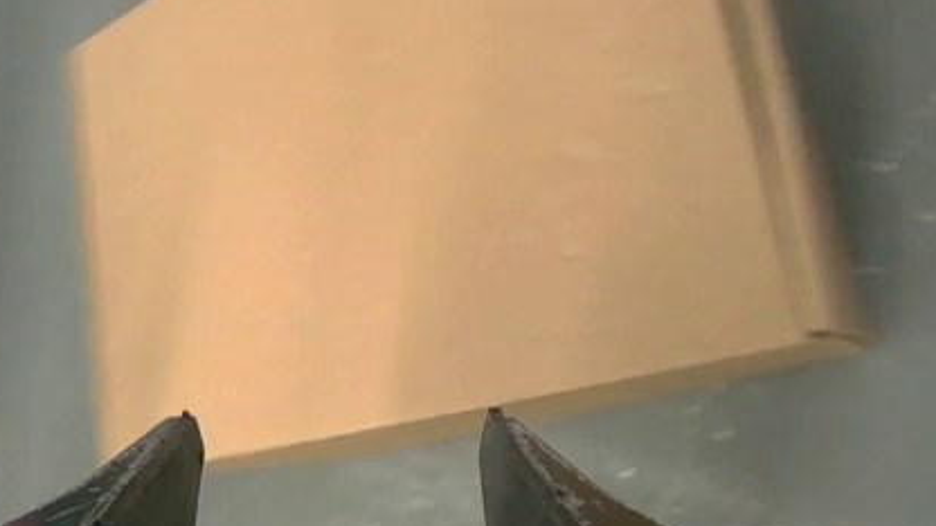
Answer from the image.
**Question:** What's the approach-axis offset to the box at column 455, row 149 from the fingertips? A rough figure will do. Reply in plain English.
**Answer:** The box at column 455, row 149 lies ahead of the gripper tips, along the gripper axis, by 12 cm.

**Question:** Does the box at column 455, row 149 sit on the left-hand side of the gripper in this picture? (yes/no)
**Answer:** no

